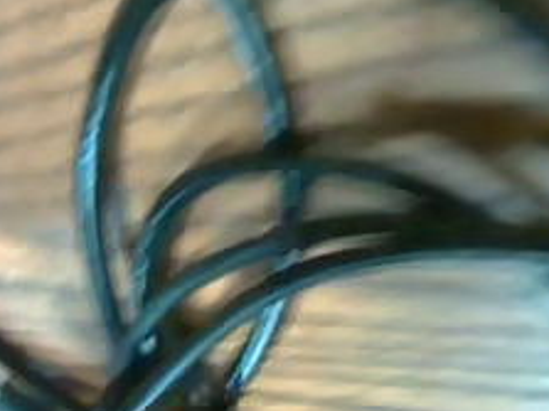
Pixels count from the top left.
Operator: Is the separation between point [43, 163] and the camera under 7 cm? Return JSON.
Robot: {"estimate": false}
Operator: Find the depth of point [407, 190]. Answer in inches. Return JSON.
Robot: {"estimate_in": 4.7}
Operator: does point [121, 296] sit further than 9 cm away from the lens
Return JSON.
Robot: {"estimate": true}
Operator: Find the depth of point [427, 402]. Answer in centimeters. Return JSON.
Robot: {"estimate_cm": 14.5}
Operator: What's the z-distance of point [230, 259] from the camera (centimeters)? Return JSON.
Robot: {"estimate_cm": 14.4}
